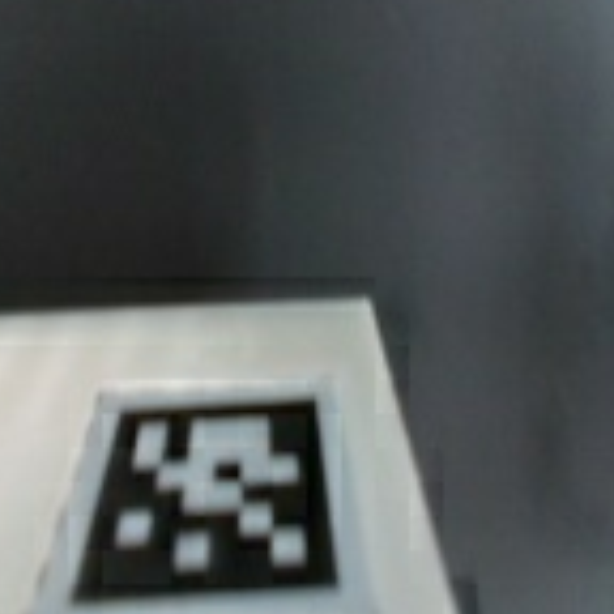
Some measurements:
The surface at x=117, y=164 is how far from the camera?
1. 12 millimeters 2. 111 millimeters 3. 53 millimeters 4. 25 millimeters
2.
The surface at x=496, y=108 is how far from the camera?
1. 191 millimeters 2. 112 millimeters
2.
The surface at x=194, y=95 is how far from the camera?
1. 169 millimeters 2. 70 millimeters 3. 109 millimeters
3.
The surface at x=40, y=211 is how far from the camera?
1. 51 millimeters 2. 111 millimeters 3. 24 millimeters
2.
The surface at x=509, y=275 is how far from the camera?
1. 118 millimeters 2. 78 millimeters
1.
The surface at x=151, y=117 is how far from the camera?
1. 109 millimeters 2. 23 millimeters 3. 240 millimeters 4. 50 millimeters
1.
